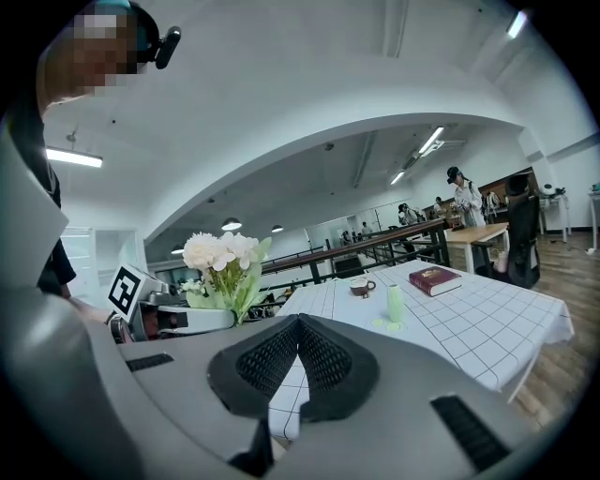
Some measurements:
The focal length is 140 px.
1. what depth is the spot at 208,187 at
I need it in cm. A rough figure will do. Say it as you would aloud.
one hundred fifty-four centimetres
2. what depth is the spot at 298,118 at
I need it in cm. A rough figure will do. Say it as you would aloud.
one hundred twenty-six centimetres
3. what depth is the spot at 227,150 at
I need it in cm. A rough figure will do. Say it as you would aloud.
one hundred forty-four centimetres
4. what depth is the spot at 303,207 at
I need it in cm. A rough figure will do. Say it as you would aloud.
five hundred twenty-three centimetres
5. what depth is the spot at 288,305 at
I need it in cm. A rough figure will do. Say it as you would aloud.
eighty-four centimetres
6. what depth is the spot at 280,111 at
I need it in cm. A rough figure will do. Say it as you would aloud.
one hundred twenty-seven centimetres
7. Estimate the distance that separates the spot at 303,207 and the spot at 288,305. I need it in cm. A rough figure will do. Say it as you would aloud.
four hundred seventy centimetres
